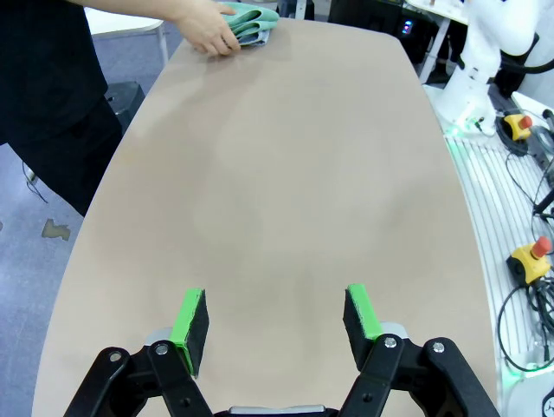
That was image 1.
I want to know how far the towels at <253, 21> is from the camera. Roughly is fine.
About 644 mm from the camera.
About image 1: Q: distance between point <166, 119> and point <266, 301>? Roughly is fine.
Around 368 mm, point to point.
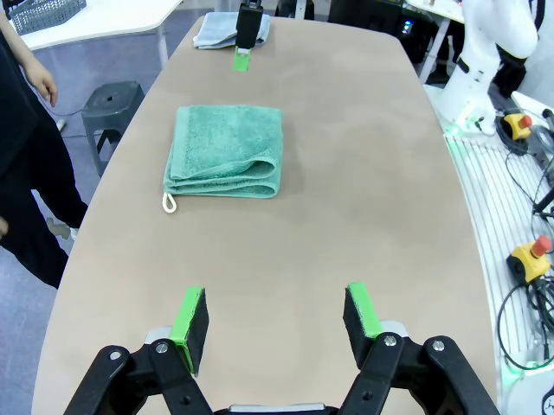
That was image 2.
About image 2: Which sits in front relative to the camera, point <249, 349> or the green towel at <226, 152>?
That would be point <249, 349>.
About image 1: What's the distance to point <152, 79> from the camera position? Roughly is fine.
2054 mm.
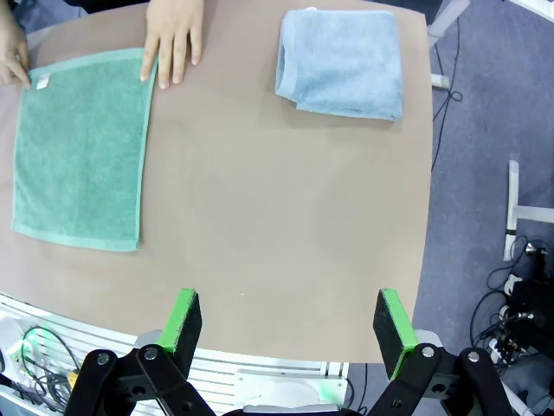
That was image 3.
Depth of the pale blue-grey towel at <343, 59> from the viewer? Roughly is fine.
About 417 mm from the camera.
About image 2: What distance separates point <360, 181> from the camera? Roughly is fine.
Looks like 471 mm.
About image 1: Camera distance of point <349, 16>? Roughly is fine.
It's 1606 mm away.
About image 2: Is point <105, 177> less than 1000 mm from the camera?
yes
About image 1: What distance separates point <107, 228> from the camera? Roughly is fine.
Point <107, 228> sits about 400 mm away.
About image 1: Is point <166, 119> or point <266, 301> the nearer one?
Point <266, 301> is the nearer one.
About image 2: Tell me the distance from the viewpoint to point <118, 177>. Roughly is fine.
Depth: 449 mm.
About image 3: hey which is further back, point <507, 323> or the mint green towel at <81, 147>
Point <507, 323> sits farther back.
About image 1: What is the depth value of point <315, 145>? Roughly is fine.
Roughly 510 mm from the viewpoint.
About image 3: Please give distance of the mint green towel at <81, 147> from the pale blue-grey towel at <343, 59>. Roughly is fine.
Around 455 mm, point to point.
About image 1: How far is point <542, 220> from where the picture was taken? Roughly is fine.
About 646 mm from the camera.
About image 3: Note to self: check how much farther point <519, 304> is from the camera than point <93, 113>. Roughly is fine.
The gap is 658 mm.
